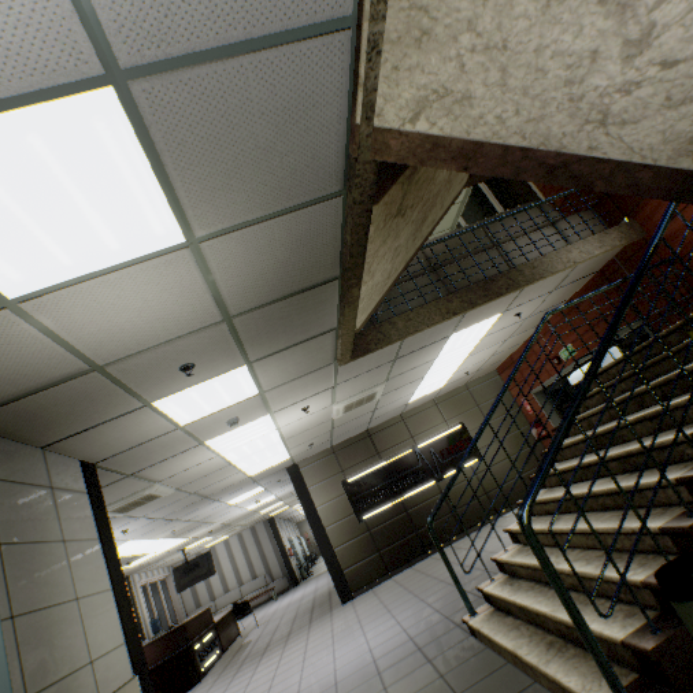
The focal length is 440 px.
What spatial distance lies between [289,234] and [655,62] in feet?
6.69

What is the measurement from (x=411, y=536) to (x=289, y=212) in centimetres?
946

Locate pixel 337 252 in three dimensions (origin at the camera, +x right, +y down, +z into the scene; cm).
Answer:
(-6, -71, 335)

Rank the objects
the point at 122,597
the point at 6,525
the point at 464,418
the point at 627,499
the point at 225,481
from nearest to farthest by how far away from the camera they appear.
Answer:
1. the point at 627,499
2. the point at 6,525
3. the point at 122,597
4. the point at 225,481
5. the point at 464,418

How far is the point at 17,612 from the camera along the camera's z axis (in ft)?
9.68

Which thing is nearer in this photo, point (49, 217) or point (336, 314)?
point (49, 217)

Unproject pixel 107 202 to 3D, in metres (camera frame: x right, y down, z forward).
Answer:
(-1.12, -0.68, 2.10)

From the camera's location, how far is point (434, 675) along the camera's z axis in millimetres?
3943

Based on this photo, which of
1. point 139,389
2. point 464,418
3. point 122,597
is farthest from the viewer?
point 464,418

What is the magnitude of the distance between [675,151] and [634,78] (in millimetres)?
527

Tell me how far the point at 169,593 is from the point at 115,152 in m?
22.1

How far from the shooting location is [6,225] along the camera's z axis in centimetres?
198

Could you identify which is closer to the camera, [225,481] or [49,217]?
[49,217]

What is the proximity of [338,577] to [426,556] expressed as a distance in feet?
6.82

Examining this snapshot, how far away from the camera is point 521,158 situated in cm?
234

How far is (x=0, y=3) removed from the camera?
1.34 meters

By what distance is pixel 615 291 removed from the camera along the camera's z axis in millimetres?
7328

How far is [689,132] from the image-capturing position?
2.07 meters

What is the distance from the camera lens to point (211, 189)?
7.55 feet

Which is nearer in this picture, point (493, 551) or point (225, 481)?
point (493, 551)

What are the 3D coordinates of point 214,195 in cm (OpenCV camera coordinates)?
(-70, -80, 234)

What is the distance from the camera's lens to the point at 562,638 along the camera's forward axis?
120 inches

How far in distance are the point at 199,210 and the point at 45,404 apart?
218 cm
